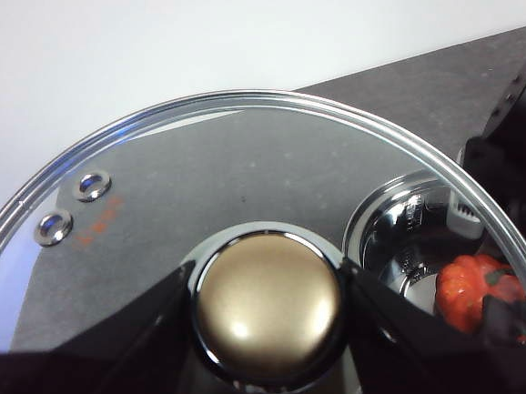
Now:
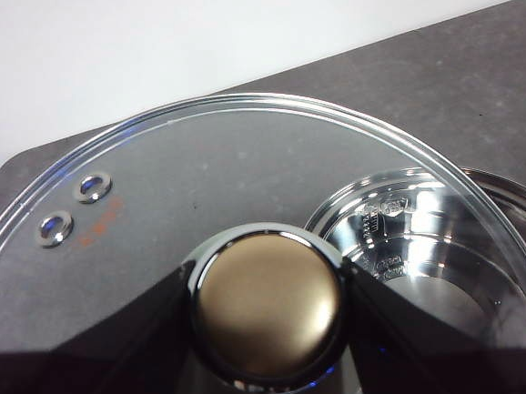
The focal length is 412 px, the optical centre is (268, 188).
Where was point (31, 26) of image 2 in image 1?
[104, 30]
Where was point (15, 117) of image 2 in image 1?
[81, 113]
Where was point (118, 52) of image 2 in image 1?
[178, 56]
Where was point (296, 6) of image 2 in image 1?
[345, 18]
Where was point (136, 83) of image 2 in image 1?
[191, 86]
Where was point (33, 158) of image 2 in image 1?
hidden
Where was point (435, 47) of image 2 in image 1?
[480, 61]
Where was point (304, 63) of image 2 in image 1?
[349, 72]
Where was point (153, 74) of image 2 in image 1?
[208, 78]
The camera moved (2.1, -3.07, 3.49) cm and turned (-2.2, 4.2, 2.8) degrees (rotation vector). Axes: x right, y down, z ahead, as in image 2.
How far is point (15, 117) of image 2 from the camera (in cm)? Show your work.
In image 1: (81, 113)
Lens distortion: small
Without the rotation = (81, 113) rotated by (2.2, -4.2, -2.8) degrees = (38, 104)
Parallax in x = 38 − 15 = 23 px
Pixels from centre = 38 − 268 = -230 px
Depth = (focal length × move right − pixels from centre × move ahead) / parallax = (412 × 2.1 − (-230) × 3.49) / 23 = (865.2 − (-802.7)) / 23 = 1667.9 / 23 = 72.5 cm
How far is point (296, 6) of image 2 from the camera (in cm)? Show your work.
In image 1: (345, 18)
Lens distortion: small
Without the rotation = (345, 18) rotated by (2.2, -4.2, -2.8) degrees = (306, -2)
Parallax in x = 306 − 296 = 10 px
Pixels from centre = 306 − 268 = 38 px
Depth = (focal length × move right − pixels from centre × move ahead) / parallax = (412 × 2.1 − 38 × 3.49) / 10 = (865.2 − 132.62) / 10 = 732.58 / 10 = 73.3 cm
